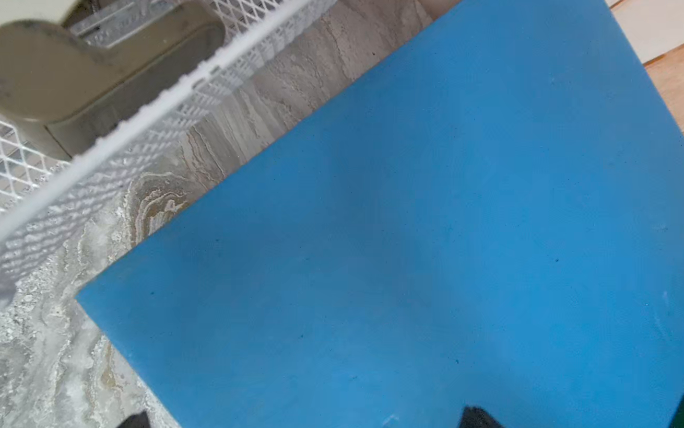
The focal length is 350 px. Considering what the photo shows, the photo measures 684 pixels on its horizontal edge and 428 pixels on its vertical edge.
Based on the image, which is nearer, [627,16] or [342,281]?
[342,281]

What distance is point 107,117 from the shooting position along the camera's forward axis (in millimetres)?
91

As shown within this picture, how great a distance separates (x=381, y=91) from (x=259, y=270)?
9.5 centimetres

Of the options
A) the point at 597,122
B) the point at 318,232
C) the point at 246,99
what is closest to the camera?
the point at 318,232

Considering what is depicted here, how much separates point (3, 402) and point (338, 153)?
227 millimetres

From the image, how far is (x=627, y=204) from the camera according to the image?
0.748 ft

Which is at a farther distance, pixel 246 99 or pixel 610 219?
pixel 246 99

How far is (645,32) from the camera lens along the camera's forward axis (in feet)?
0.950

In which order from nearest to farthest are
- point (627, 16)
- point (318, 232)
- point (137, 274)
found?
point (137, 274) → point (318, 232) → point (627, 16)

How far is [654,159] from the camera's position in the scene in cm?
24.6

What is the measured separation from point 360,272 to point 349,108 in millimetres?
67

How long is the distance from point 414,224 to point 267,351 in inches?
3.23

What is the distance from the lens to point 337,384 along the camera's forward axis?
5.40 inches

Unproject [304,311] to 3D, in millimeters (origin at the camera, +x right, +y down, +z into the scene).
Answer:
(-16, 36, 136)

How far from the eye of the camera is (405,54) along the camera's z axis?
0.176 metres

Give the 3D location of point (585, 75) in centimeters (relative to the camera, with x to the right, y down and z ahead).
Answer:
(14.4, -7.7, 23.1)

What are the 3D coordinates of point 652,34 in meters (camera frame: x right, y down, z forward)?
(0.225, -0.123, 0.289)

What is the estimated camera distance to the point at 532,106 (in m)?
0.208

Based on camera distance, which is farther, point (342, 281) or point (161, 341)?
point (342, 281)

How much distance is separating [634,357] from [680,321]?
0.049 meters

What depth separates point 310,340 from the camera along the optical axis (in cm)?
13.5

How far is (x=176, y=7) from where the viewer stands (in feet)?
0.321

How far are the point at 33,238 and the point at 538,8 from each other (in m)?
0.264
